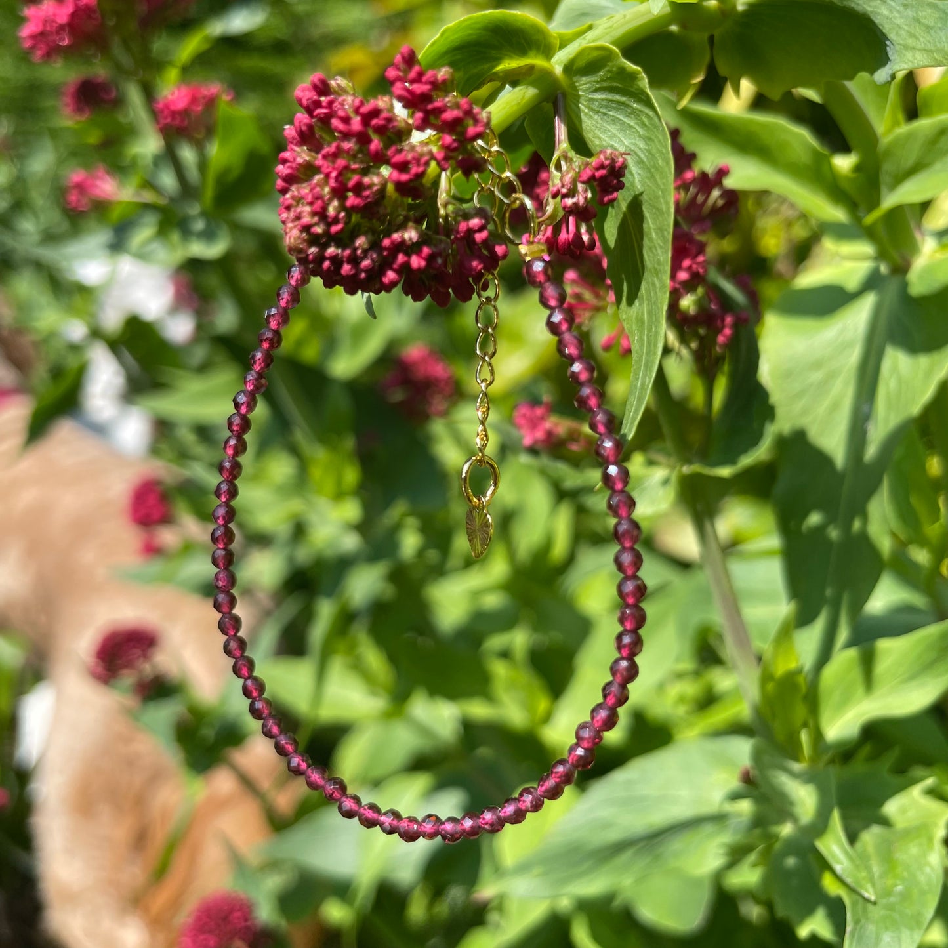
Hey, how wide's the pink flower cluster at (385, 187) (mm)?

That'd be about 27 millimeters.

Who's closer to the camera, the pink flower cluster at (385, 187) or the plant stem at (709, 551)?

The pink flower cluster is the nearer one.

need distance the pink flower cluster at (385, 187) to the plant stem at (709, 551)
(in mm)

It's about 90 millimeters.

